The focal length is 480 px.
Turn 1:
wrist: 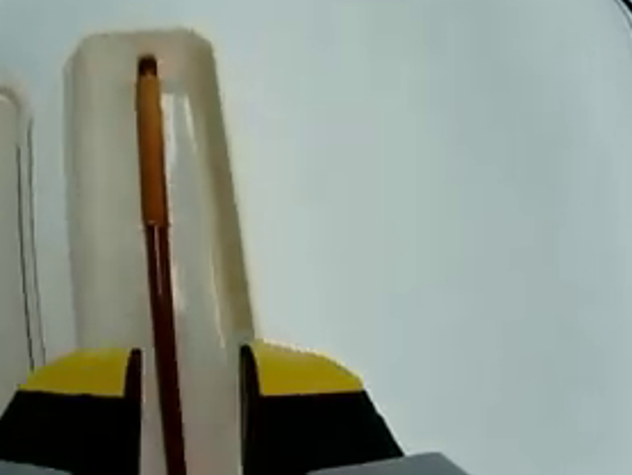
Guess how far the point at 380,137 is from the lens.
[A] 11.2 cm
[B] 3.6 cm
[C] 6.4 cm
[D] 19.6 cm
D

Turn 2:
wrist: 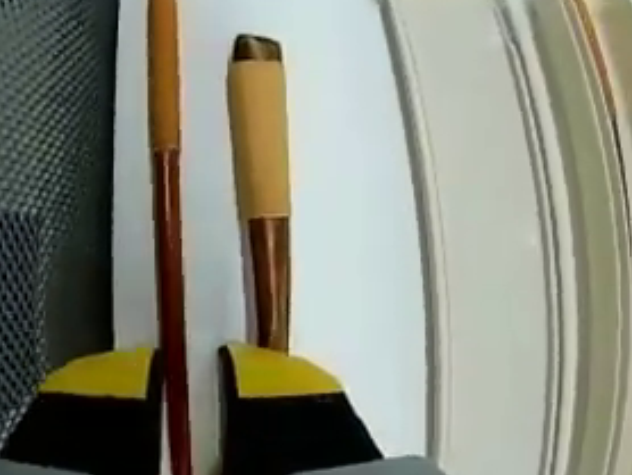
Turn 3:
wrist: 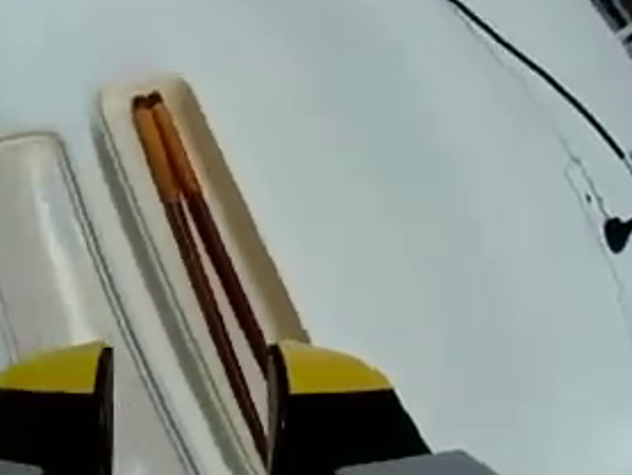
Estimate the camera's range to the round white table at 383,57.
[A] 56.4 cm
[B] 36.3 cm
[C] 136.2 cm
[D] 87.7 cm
B

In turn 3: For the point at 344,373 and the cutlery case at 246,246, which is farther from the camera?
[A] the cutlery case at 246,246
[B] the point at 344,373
A

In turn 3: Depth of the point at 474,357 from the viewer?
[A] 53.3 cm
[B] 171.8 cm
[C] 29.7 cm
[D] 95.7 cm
C

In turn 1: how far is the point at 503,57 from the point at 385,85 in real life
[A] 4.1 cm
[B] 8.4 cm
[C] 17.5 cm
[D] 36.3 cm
B

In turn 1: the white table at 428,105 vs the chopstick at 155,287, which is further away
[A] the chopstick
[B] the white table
B

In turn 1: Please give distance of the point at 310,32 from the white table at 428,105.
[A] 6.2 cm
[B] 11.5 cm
A

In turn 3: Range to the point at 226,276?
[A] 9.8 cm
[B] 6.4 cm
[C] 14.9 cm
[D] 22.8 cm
D

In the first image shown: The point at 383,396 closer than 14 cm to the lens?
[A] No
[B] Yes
A

